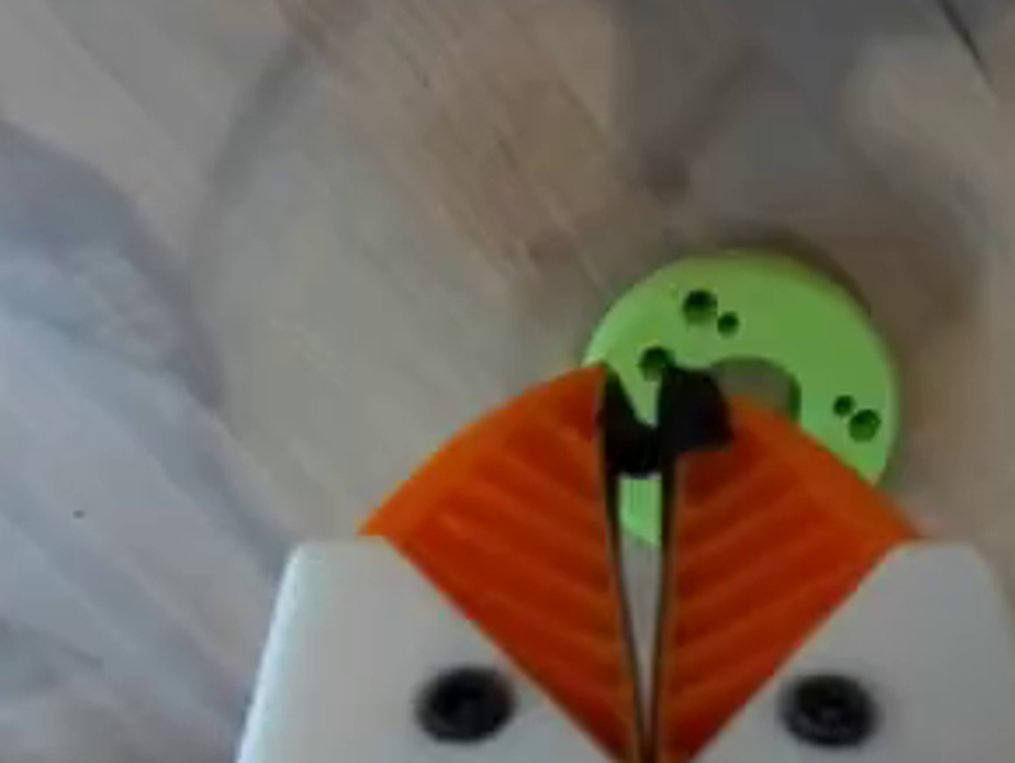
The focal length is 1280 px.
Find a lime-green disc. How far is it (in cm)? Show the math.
Position in the image: (789, 358)
Edge pixels: (614, 311), (894, 386)
Apparent size = √((894 - 614)² + (386 - 311)²) = 290 px
Real size ≈ 8.0 cm
Distance = focal length · real size / apparent size = 1280 · 8.0 / 290 = 35.3 cm
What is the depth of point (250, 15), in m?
0.34
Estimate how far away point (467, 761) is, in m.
0.12
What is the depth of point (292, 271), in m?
0.36
